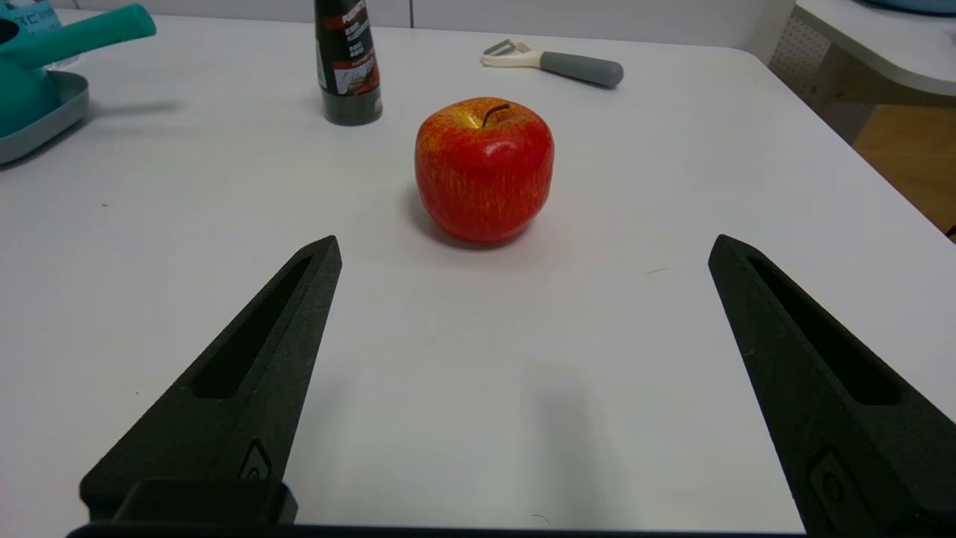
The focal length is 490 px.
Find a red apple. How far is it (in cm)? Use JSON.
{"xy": [484, 168], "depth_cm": 24.0}
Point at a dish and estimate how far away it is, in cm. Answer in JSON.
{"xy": [41, 125], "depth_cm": 33.2}
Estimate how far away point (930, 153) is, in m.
1.846
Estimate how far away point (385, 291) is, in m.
0.256
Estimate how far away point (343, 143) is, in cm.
36.9
